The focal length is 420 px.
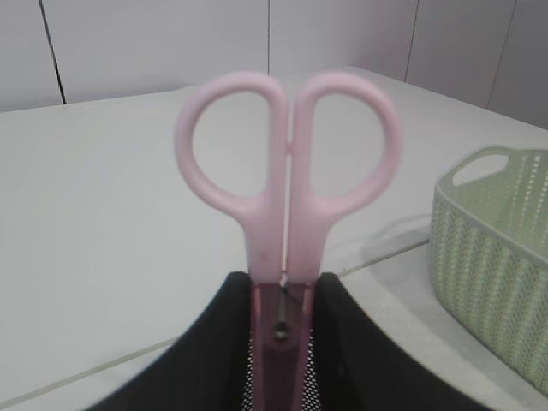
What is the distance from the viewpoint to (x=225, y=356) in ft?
0.255

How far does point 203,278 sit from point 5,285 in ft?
0.504

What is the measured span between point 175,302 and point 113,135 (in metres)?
0.369

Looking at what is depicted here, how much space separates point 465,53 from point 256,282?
1.223 m

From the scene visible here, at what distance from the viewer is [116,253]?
37.2 centimetres

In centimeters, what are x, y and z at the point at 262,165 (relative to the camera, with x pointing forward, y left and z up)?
(52.9, 1.6, 3.3)

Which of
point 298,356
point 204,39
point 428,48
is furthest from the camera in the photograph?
point 428,48

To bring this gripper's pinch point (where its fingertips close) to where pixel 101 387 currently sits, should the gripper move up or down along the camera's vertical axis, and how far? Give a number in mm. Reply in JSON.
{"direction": "down", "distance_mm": 87}

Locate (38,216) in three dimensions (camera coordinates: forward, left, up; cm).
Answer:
(42.2, 23.4, -2.4)

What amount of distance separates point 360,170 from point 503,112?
3.033 feet

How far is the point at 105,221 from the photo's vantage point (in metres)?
0.416

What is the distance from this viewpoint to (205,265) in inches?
14.09

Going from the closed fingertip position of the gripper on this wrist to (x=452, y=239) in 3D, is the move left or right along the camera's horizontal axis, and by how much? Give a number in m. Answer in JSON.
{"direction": "right", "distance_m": 0.113}

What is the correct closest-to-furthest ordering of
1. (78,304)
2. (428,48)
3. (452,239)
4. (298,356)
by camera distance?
(298,356) → (452,239) → (78,304) → (428,48)

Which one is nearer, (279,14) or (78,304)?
(78,304)

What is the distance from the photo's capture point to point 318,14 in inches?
36.02

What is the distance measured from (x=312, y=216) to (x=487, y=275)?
7.77 inches

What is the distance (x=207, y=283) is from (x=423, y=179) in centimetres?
29.7

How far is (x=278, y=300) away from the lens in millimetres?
112

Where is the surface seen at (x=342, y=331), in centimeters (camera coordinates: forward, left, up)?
(8.6, -1.4, -2.9)

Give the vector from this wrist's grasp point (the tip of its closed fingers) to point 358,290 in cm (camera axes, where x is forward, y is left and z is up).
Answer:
(21.3, -6.4, -4.6)

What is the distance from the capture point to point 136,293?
328 millimetres

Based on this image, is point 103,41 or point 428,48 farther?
point 428,48

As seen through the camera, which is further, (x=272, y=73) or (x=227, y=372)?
(x=272, y=73)

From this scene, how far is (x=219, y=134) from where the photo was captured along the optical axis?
62.1cm

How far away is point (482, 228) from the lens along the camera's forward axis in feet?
0.820

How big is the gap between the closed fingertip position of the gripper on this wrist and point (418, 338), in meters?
0.209
